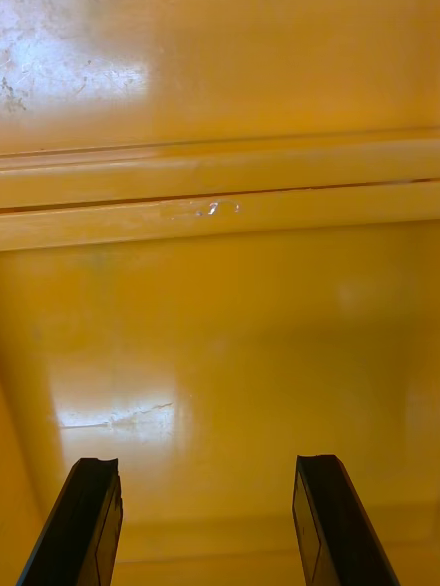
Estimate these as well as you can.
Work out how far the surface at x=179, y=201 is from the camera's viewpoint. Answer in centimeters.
15.2 centimeters
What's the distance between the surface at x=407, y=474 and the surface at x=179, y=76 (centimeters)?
30.1 centimeters
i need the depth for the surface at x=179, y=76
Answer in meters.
0.193 meters
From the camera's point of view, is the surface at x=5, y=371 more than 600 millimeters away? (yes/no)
No
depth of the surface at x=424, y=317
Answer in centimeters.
24.3 centimeters
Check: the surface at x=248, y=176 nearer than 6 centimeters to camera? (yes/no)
No
